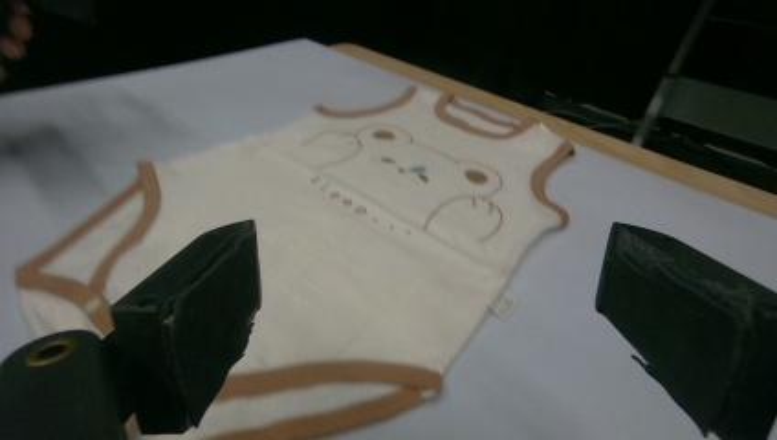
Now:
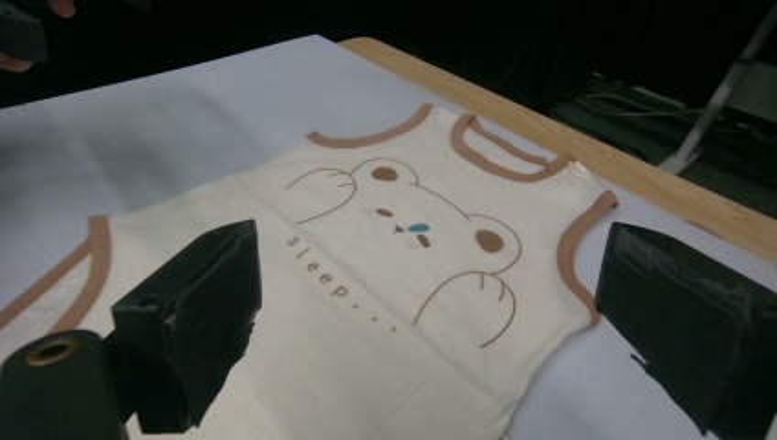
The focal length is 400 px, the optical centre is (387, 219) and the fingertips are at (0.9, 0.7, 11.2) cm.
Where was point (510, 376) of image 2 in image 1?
[504, 256]
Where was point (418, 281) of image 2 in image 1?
[423, 202]
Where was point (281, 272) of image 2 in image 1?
[309, 200]
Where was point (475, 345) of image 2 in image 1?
[474, 240]
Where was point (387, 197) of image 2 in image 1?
[389, 150]
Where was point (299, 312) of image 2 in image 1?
[329, 224]
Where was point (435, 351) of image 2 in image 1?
[443, 244]
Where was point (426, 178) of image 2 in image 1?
[418, 138]
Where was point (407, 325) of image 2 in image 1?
[419, 230]
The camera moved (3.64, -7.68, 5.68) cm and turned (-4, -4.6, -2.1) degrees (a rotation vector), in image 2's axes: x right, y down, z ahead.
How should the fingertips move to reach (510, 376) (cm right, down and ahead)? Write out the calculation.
Match in image 1: (504, 256)
Lens distortion: small
With the camera's turn undone = (504, 256) rotated by (4, 4.6, 2.1) degrees = (538, 234)
Shift in y = 234 - 376 = -142 px
Pixels from centre = 234 - 219 = 15 px
Depth = (focal length × move down - pixels from centre × move ahead) / shift = (400 × (-7.68) - 15 × 5.68) / (-142) = (-3072 - 85.2) / (-142) = -3157.2 / (-142) = 22.2 cm
Right of the camera = (x - centre x) × depth / focal length = (510 - 387) × 22.2 / 400 = 6.8 cm
Down from the camera = (y - centre y) × depth / focal length = (376 - 219) × 22.2 / 400 = 8.7 cm
From the fingertips = (right, down, depth) - fingertips = (6.8, 8.7, 22.2) - (0.9, 0.7, 11.2) = (5.9, 8.0, 11.0) cm
Is that point where the fingertips would close? no
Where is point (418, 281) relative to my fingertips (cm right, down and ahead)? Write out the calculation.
Match in image 1: (423, 202)
Lens distortion: small
With the camera's turn undone = (423, 202) rotated by (4, 4.6, 2.1) degrees = (457, 176)
Shift in y = 176 - 281 = -105 px
Pixels from centre = 176 - 219 = -43 px
Depth = (focal length × move down - pixels from centre × move ahead) / shift = (400 × (-7.68) - (-43) × 5.68) / (-105) = (-3072 - (-244.24)) / (-105) = -2827.76 / (-105) = 26.9 cm
Right of the camera = (x - centre x) × depth / focal length = (418 - 387) × 26.9 / 400 = 2.1 cm
Down from the camera = (y - centre y) × depth / focal length = (281 - 219) × 26.9 / 400 = 4.2 cm
From the fingertips = (right, down, depth) - fingertips = (2.1, 4.2, 26.9) - (0.9, 0.7, 11.2) = (1.2, 3.5, 15.7) cm
Is that point where the fingertips would close? no
